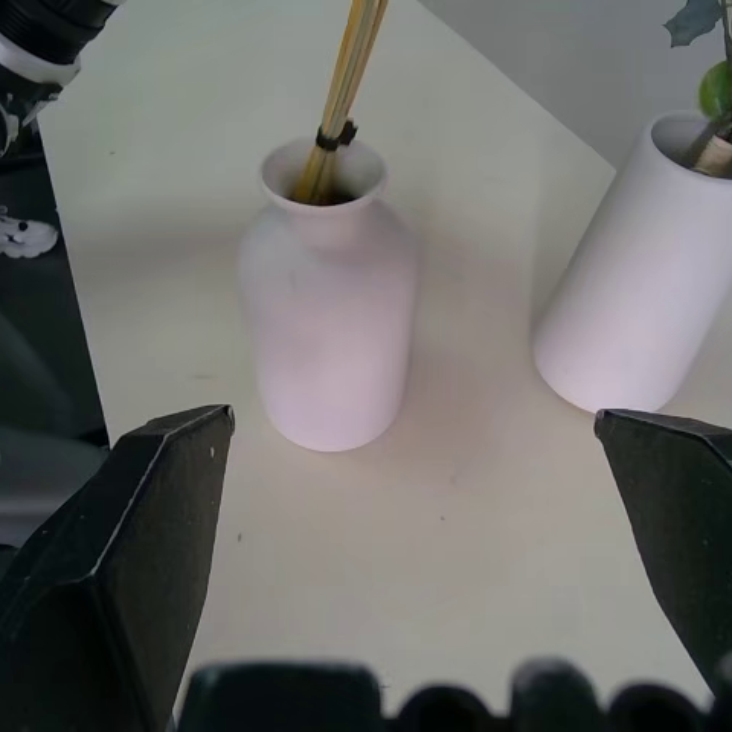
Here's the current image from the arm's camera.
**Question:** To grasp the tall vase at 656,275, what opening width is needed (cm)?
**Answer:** approximately 6.6 centimeters

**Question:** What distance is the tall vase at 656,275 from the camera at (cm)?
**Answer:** approximately 25.3 centimeters

